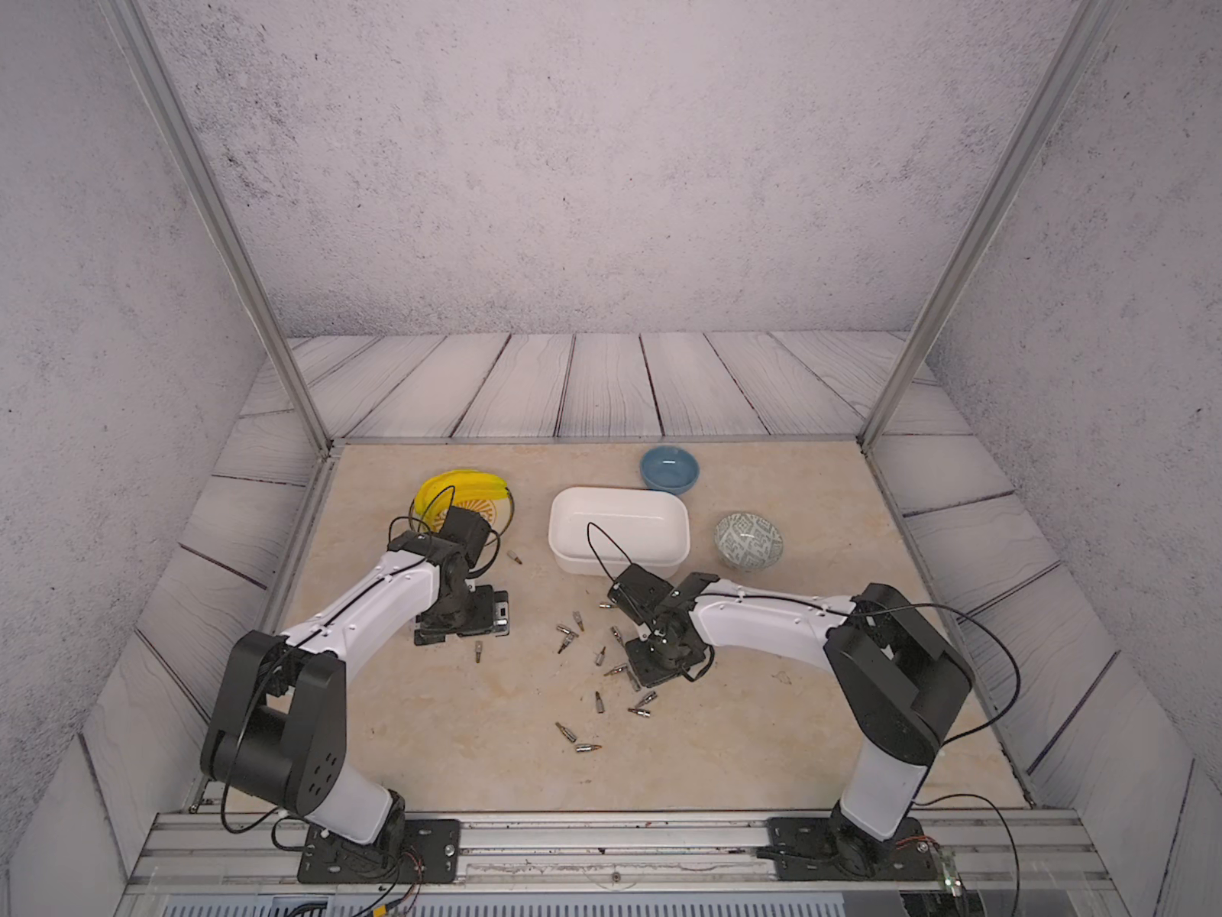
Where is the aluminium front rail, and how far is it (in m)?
(499, 850), 0.757 m
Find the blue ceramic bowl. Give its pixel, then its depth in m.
(674, 469), 1.151 m
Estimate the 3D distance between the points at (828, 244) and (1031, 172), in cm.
27.2
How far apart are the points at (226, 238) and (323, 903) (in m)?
0.956
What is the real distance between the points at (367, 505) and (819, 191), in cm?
95.2
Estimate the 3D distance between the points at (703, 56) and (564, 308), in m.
0.418
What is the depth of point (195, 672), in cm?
85.0
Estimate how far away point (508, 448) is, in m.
1.231
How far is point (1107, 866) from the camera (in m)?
0.732
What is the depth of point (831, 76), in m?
0.776
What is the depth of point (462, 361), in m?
1.127
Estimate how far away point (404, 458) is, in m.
1.216
